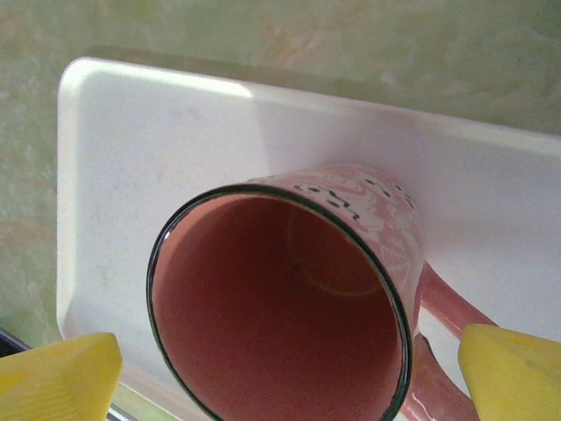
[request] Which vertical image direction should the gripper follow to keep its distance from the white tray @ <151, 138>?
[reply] Down.
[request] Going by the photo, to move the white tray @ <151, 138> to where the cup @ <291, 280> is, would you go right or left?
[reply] Right.
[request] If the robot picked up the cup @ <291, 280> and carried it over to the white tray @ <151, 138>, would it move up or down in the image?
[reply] Up.
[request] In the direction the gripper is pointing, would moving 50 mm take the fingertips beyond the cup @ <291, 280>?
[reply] No.
